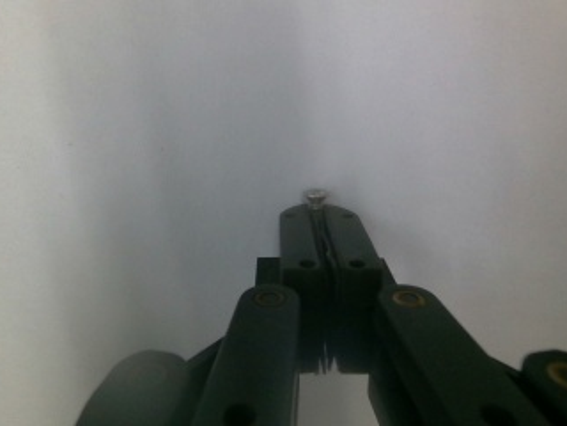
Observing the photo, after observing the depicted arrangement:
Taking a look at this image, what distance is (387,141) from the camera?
102mm

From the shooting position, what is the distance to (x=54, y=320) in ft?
0.391

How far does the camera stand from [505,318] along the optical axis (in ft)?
0.368

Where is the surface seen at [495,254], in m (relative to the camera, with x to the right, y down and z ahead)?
(0.059, 0.012, 0.108)

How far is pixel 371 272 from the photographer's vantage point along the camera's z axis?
73 millimetres

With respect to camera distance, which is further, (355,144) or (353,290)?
(355,144)

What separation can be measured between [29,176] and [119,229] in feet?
0.097

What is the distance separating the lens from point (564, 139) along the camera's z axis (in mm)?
100

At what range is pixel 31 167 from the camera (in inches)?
4.25

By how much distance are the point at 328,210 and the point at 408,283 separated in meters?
0.033

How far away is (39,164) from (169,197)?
0.038 m

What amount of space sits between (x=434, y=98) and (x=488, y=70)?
0.047 feet

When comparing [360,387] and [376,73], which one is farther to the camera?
[360,387]

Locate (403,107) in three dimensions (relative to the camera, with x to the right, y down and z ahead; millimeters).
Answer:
(31, -27, 100)

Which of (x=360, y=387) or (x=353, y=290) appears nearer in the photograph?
(x=353, y=290)

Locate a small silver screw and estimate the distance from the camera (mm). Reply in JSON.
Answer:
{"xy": [314, 197], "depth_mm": 105}

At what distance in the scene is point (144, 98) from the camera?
0.335 ft

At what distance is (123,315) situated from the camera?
11.8 cm
